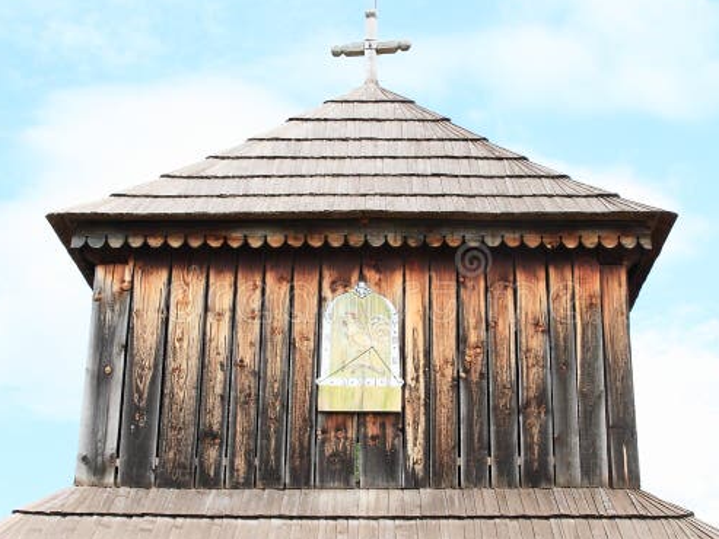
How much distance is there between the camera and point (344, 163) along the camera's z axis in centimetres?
1025

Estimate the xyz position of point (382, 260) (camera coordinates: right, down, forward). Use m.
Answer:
(0.18, -0.07, 9.51)

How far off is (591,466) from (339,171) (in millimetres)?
3181

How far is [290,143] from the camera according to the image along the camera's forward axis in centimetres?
1073

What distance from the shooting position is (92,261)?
31.8 feet

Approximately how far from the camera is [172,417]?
9056 millimetres

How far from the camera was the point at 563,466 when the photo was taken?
877 centimetres

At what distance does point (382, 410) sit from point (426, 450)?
44cm

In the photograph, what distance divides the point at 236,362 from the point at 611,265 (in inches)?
116

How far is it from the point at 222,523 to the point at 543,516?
2137mm

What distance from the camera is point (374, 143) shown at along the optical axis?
10604mm

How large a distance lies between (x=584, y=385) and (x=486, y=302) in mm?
961

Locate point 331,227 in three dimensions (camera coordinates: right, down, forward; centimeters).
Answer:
(-21, -31, 934)

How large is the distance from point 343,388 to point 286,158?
2.32 meters

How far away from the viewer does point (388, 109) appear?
1130cm

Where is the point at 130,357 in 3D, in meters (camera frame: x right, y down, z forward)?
(-1.71, 0.66, 9.28)

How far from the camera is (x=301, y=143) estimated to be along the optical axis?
1070cm

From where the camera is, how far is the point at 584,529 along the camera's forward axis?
8.04m
